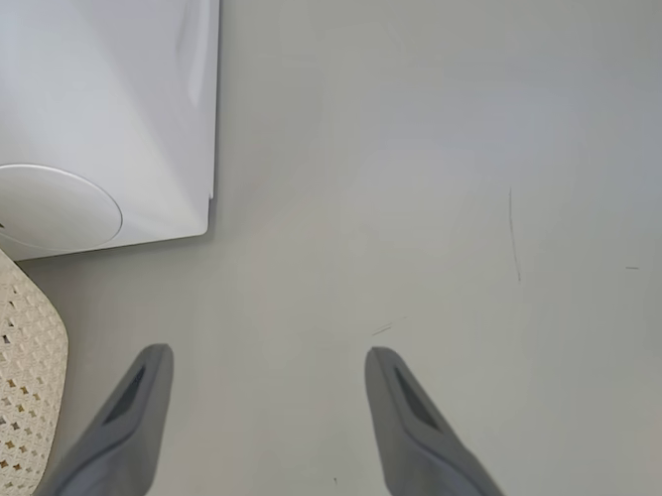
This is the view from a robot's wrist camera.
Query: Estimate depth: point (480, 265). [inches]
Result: About 14.1 in
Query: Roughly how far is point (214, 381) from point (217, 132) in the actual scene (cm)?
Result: About 23.2 cm
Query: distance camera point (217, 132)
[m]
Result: About 0.443 m
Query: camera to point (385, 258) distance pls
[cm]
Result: About 36.6 cm
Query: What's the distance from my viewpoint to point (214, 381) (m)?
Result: About 0.329 m
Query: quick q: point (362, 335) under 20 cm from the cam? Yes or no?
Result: No
